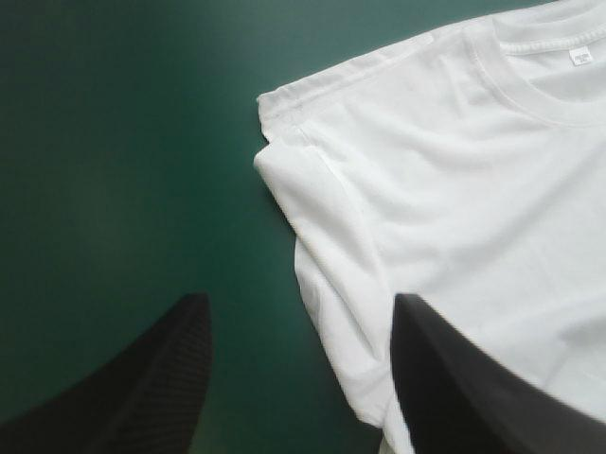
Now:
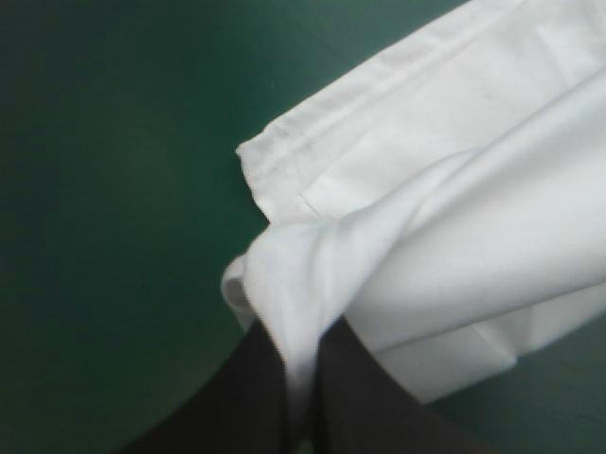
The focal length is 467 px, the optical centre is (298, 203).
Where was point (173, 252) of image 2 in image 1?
[212, 251]
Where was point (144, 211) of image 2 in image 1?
[191, 222]
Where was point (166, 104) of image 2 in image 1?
[210, 151]
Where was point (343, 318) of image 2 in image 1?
on the gripper
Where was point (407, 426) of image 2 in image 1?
on the gripper
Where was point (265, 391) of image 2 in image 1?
on the gripper
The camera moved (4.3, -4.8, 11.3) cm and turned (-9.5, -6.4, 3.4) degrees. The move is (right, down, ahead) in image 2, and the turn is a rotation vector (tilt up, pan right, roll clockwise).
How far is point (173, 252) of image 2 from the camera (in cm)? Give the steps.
In image 1: (212, 251)
Lens distortion: small
With the camera's turn undone = (212, 251) rotated by (9.5, 6.4, -3.4) degrees = (266, 177)
Shift in x = 266 - 173 = 93 px
Pixels from centre = 266 - 298 = -32 px
Depth = (focal length * move right - pixels from centre * move ahead) / shift = (467 * 4.3 - (-32) * 11.3) / 93 = (2008.1 - (-361.6)) / 93 = 2369.7 / 93 = 25.5 cm
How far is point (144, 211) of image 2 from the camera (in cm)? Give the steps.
In image 1: (191, 222)
Lens distortion: small
With the camera's turn undone = (191, 222) rotated by (9.5, 6.4, -3.4) degrees = (243, 149)
Shift in x = 243 - 144 = 99 px
Pixels from centre = 243 - 298 = -55 px
Depth = (focal length * move right - pixels from centre * move ahead) / shift = (467 * 4.3 - (-55) * 11.3) / 99 = (2008.1 - (-621.5)) / 99 = 2629.6 / 99 = 26.6 cm
